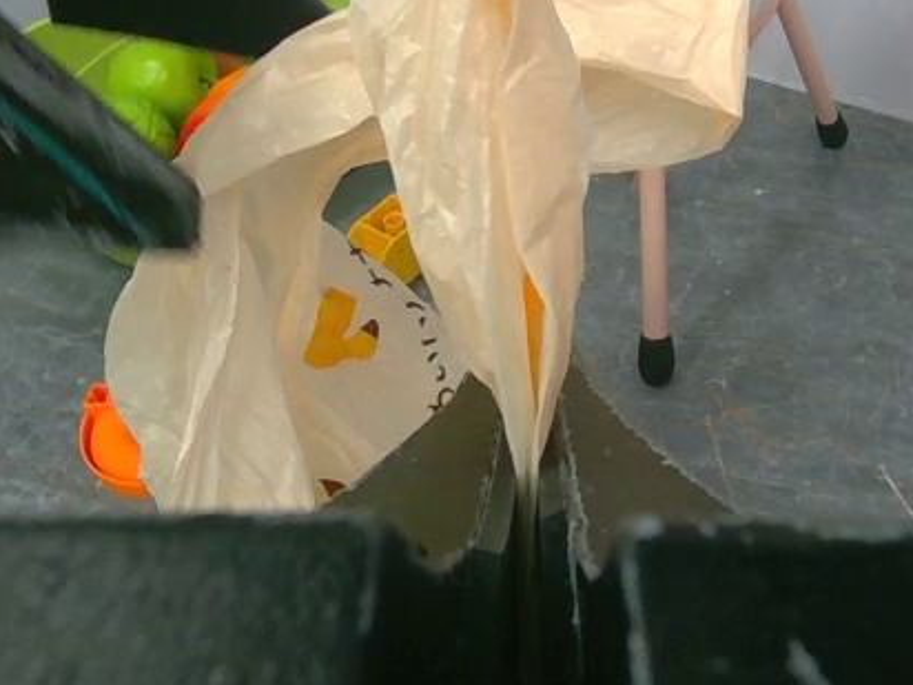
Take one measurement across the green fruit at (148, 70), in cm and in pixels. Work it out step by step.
Physical size ≈ 6.8 cm
Edge pixels: (116, 55), (202, 97)
Size in the image = √((202 − 116)² + (97 − 55)²) = 96 px
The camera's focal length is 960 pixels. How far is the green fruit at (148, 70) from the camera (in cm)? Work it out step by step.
Distance = focal length × physical size ÷ size in the image = 960 × 6.8 ÷ 96 = 68.0 cm
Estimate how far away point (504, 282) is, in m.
0.099
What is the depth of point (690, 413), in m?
0.505
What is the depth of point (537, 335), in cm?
10.1
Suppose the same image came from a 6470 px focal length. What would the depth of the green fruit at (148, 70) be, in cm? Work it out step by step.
Distance = focal length × physical size ÷ size in the image = 6470 × 6.8 ÷ 96 = 458.3 cm
